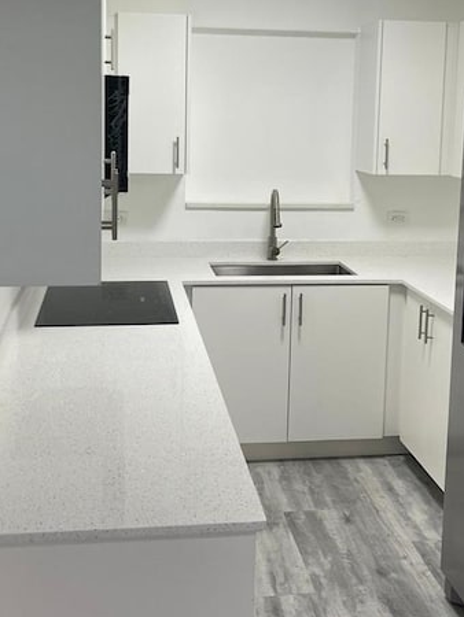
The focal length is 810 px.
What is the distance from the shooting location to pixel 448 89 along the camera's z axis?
12.9 feet

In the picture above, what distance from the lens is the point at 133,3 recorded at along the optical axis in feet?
12.8

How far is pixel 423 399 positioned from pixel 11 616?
7.77 ft

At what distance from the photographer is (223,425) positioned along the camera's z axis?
2.19 meters

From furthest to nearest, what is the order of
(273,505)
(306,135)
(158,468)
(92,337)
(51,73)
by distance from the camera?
(306,135) > (273,505) > (92,337) > (158,468) > (51,73)

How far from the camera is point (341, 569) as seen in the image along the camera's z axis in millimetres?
3101

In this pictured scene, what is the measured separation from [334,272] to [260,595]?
5.96 ft

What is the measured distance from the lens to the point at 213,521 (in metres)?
1.72

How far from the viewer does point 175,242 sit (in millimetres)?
4254

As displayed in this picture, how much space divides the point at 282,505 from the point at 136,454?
1.70 metres

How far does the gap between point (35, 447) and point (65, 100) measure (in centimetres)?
90

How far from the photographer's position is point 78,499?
1.80 meters

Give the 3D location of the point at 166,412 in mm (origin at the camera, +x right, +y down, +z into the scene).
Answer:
(-179, 280, 2275)

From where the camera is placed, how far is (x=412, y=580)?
304 cm

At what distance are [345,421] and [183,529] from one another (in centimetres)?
237

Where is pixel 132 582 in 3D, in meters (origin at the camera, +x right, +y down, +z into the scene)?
(-0.20, 0.56, 1.74)

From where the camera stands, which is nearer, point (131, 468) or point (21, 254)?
point (21, 254)

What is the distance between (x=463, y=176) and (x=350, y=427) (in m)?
1.71

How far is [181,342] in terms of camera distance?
2.89 m

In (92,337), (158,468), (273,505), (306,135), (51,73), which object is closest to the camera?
(51,73)

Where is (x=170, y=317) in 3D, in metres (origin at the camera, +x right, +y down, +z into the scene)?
(-0.24, 0.03, 3.16)

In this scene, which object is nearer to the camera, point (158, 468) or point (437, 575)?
point (158, 468)

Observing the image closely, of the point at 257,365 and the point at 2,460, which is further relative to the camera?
the point at 257,365
